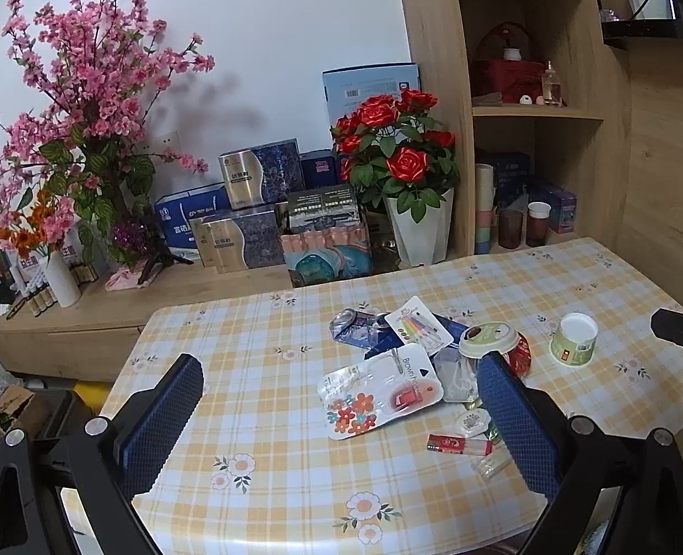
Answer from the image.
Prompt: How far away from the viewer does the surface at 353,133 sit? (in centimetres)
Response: 70.1 centimetres

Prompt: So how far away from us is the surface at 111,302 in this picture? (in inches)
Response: 35.3 inches

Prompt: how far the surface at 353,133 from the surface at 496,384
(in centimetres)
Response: 69.8 centimetres

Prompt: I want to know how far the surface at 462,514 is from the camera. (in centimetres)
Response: 29.8 centimetres

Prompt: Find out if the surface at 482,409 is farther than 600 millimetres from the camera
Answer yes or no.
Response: No

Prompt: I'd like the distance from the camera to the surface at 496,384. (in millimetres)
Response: 98 millimetres

